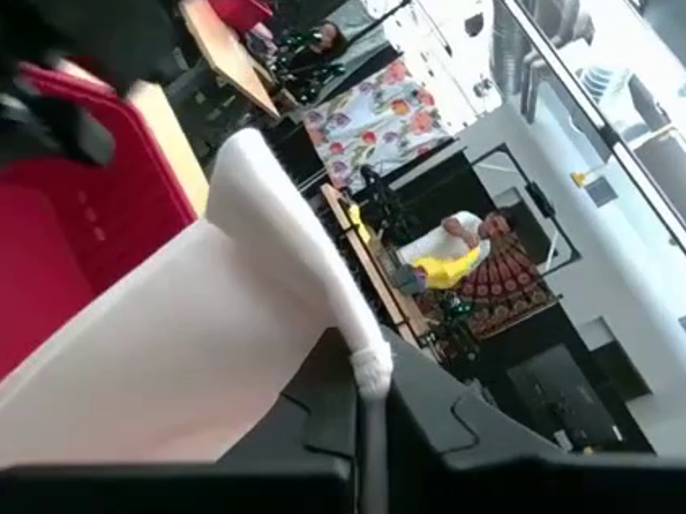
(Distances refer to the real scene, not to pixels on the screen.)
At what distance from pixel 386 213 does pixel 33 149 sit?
357.3 centimetres

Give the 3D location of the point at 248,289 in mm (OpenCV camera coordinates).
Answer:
(-21, 7, 116)

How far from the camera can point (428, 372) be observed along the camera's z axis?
83mm

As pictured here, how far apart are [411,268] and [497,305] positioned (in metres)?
0.774

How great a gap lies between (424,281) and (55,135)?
333.3 centimetres

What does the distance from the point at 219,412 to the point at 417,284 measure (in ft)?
11.223

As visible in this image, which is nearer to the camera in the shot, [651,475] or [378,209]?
[651,475]

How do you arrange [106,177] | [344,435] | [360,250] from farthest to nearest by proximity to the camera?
[360,250] → [106,177] → [344,435]

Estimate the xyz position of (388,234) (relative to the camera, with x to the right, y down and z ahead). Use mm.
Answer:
(308, -158, 3736)

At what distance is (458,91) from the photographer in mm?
4698

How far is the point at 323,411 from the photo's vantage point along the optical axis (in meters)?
0.069

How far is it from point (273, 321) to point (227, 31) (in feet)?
12.228

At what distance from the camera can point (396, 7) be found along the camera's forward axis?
4.665 m

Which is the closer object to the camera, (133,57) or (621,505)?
(621,505)

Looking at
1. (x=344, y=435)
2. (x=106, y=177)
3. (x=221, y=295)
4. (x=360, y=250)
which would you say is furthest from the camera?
(x=360, y=250)

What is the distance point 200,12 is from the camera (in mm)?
3145

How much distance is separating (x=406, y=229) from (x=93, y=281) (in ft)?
10.280

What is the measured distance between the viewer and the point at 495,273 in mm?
3822

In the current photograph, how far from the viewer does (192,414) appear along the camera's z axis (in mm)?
124

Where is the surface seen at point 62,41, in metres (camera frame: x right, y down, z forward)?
(-0.112, -0.086, 0.201)

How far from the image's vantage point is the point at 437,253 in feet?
11.655

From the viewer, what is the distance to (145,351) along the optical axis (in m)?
0.122

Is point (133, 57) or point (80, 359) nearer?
point (80, 359)
